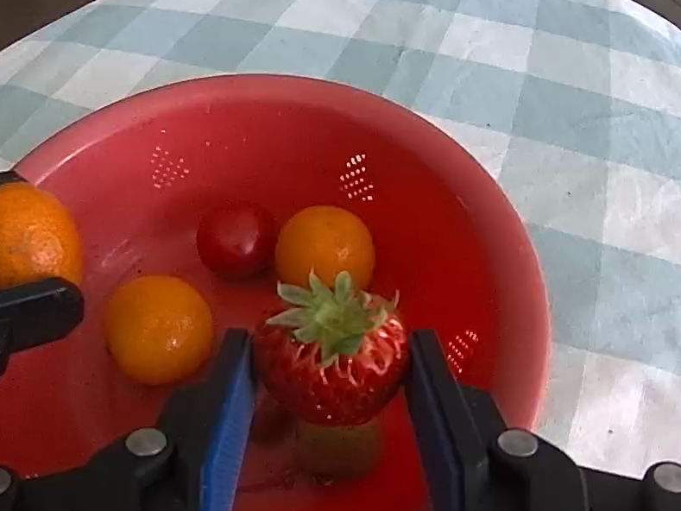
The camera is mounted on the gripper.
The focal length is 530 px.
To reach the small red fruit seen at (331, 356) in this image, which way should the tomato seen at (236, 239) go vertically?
Down
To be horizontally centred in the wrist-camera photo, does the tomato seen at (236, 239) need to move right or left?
Right
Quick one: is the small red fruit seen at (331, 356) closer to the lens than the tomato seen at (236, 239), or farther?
Closer
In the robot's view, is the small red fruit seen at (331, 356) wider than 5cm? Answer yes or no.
No
